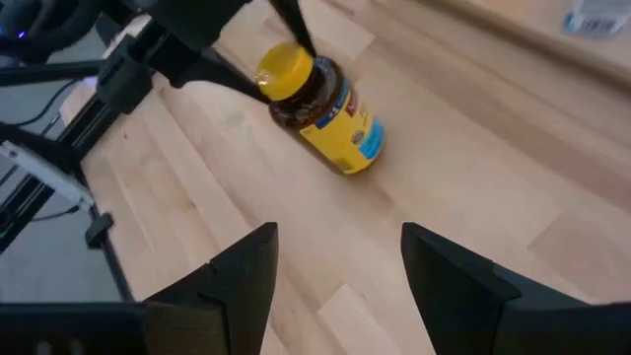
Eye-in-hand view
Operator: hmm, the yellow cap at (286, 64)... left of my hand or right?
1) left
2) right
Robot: 1)
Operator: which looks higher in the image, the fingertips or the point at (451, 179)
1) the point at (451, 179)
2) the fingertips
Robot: 1)
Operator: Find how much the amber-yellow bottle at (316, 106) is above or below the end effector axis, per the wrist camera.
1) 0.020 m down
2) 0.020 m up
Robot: 2)
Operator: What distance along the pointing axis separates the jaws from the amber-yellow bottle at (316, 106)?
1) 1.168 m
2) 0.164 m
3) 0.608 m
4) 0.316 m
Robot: 2)
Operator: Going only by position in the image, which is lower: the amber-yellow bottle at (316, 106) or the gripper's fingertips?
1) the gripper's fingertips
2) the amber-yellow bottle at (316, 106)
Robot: 1)
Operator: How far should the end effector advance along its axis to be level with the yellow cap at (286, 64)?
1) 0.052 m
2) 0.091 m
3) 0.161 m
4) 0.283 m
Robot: 3)
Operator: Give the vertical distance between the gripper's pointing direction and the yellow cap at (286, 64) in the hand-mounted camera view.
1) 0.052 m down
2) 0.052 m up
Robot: 2)
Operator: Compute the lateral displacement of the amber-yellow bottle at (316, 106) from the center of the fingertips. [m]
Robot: 0.007 m to the left
